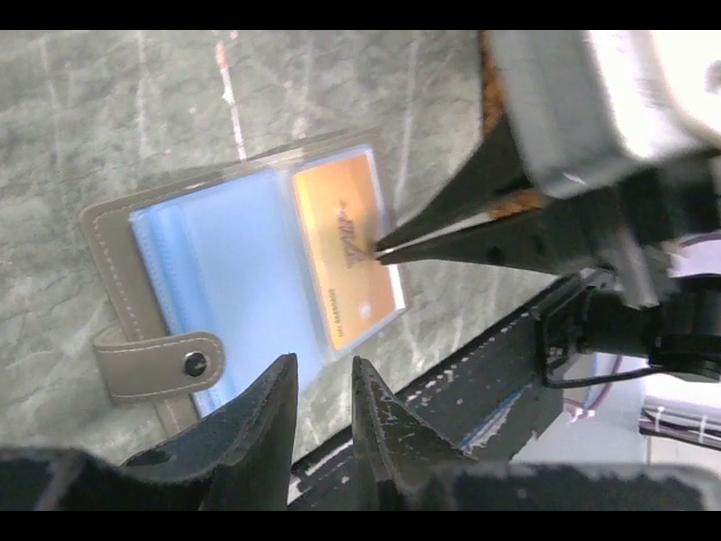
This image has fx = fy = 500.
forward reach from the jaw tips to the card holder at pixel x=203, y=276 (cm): 4.5
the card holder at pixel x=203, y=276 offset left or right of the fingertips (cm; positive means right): -4.7
